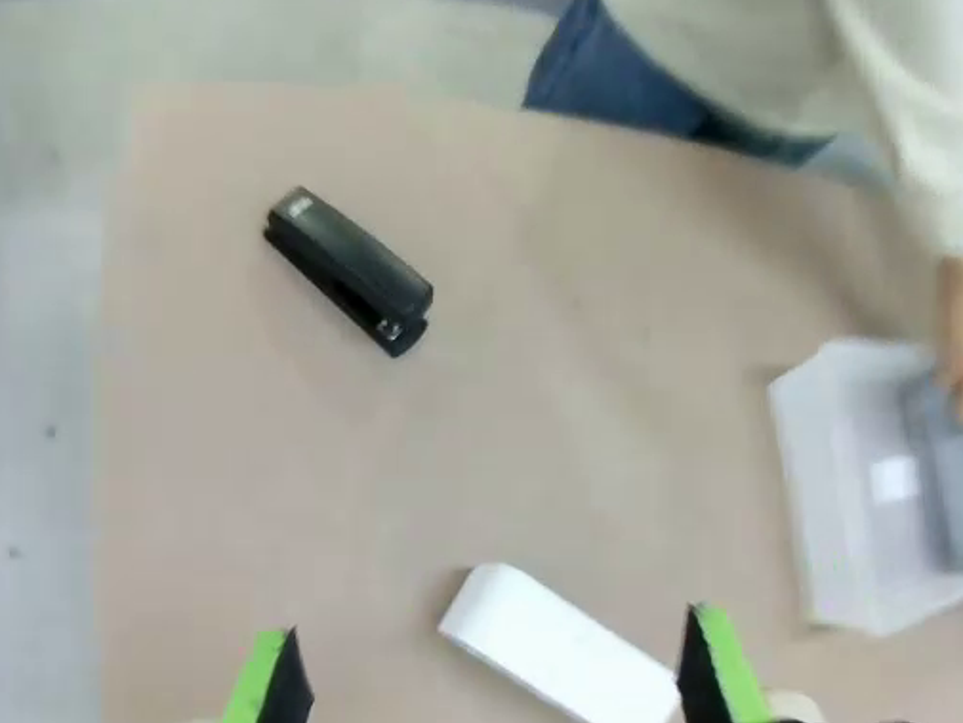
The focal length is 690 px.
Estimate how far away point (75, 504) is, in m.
1.073
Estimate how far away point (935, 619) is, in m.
0.521
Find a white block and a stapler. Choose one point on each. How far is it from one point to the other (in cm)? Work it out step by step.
White block: pixel (561, 657), depth ≈ 34.6 cm
Stapler: pixel (351, 271), depth ≈ 38.8 cm
Difference across the image ≈ 24.1 cm
Depth difference = 38.8 - 34.6 = 4.2 cm
Total distance = √(difference across the image² + depth difference²) = √(24.1² + 4.2²) = 24.5 cm
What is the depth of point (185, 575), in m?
0.375
